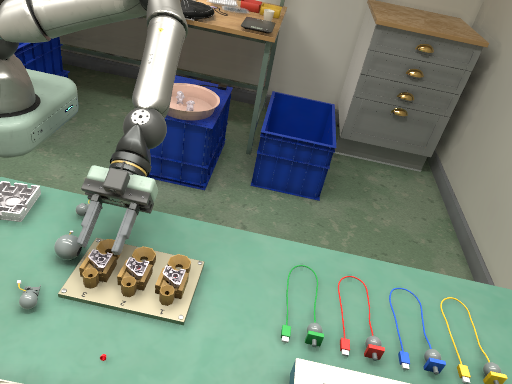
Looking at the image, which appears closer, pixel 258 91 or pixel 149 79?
pixel 149 79

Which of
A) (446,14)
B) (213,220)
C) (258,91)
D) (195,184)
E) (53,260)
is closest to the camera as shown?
(53,260)

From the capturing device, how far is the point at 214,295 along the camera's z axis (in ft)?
2.33

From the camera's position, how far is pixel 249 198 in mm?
2304

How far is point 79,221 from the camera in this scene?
2.624 feet

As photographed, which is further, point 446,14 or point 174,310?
point 446,14

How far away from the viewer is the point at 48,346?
1.937ft

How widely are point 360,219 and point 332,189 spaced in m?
0.28

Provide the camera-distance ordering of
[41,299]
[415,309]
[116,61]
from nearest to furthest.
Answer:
[41,299], [415,309], [116,61]

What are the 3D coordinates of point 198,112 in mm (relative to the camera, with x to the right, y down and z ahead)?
(-281, -388, 2071)

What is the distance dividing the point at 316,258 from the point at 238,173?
1689 mm

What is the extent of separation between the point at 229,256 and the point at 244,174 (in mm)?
1710

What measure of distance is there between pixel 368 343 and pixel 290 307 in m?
0.14

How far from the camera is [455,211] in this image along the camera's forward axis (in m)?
2.42

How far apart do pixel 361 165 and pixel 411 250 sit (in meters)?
0.80

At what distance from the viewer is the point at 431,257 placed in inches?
84.88

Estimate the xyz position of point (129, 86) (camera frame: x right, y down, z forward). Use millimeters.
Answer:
(-953, -795, 3196)

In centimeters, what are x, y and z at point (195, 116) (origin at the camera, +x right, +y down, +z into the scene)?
(-29.7, -37.1, 208.5)

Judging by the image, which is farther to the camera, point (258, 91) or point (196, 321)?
point (258, 91)

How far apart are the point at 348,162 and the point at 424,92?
62.7 centimetres

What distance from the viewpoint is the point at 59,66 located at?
2552 mm

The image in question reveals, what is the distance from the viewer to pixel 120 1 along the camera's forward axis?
2.933ft

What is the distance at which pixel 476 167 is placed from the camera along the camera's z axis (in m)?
2.32
